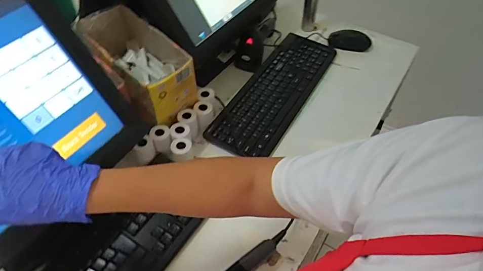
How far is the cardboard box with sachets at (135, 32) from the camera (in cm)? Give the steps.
Opposite edges: (87, 15), (172, 123)
Actual size ~ 27.8 cm
Apparent size = sqrt((172 - 87)**2 + (123 - 15)**2) = 137 px
Focal length ~ 350 px
Depth = focal length * actual size / apparent size = 350 * 27.8 / 137 = 71.0 cm
